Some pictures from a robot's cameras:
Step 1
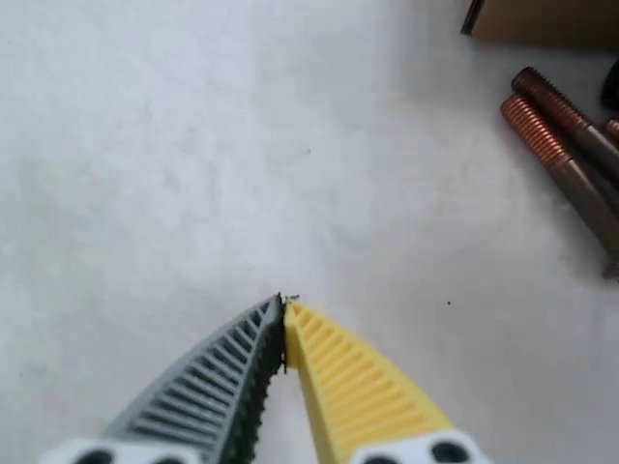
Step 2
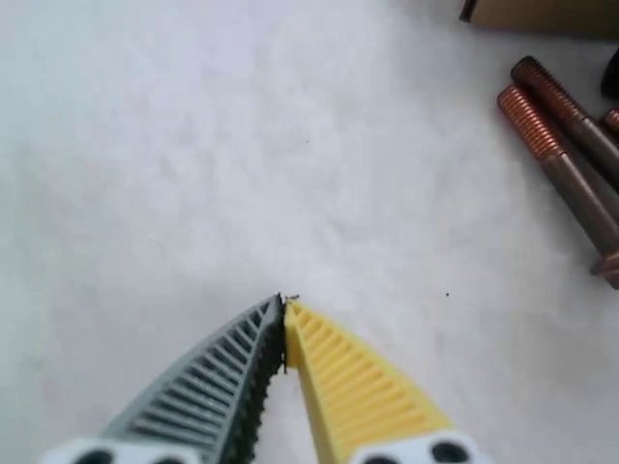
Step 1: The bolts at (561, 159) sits 147 mm from the camera.
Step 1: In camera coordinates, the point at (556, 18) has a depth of 151 mm.
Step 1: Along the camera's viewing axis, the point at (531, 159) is 155 mm out.
